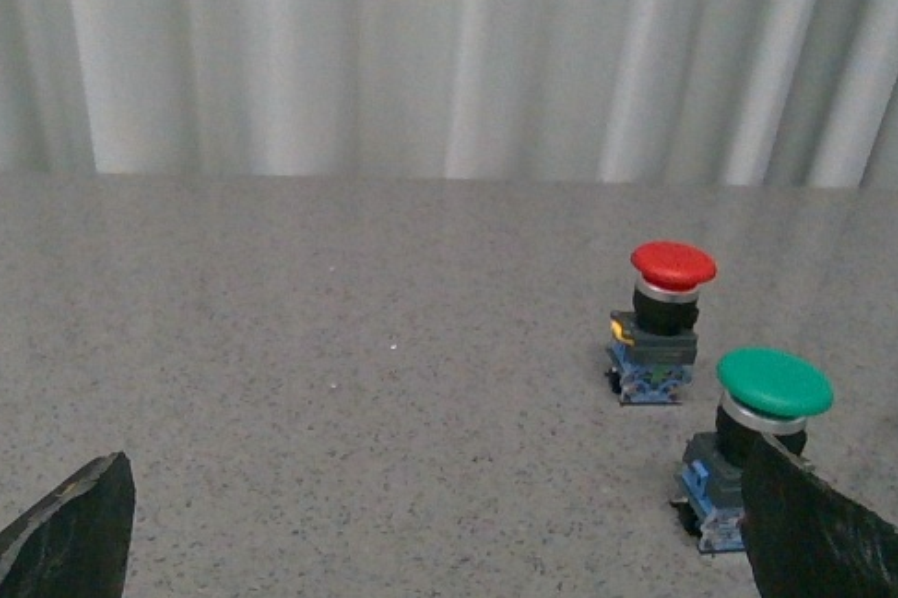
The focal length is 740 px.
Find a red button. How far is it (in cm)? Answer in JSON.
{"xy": [672, 266], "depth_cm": 33.9}
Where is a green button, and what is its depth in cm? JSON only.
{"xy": [773, 382], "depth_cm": 26.3}
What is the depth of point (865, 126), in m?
0.629
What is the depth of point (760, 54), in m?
0.614
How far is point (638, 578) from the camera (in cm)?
27.8
